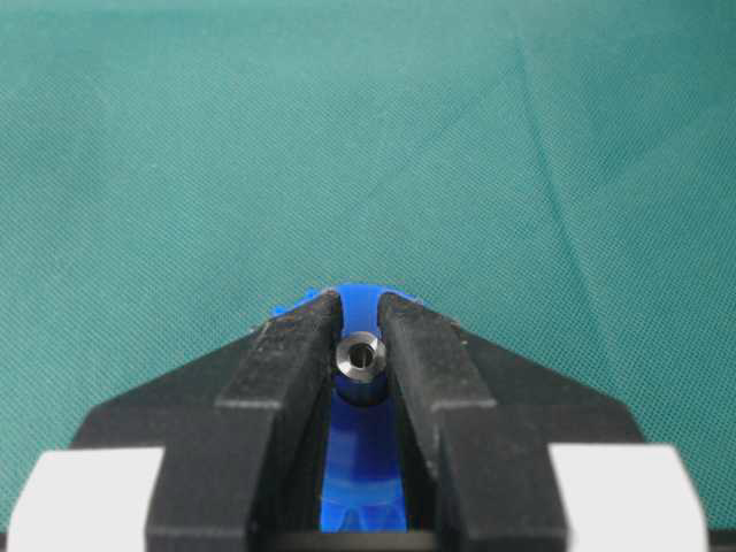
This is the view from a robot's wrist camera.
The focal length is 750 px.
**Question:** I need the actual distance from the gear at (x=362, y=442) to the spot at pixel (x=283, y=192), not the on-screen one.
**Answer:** I'd say 4.1 inches.

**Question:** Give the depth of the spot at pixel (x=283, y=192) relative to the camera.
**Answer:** Its depth is about 9.8 inches.

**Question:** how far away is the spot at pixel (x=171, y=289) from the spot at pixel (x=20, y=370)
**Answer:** Best guess: 1.9 inches.

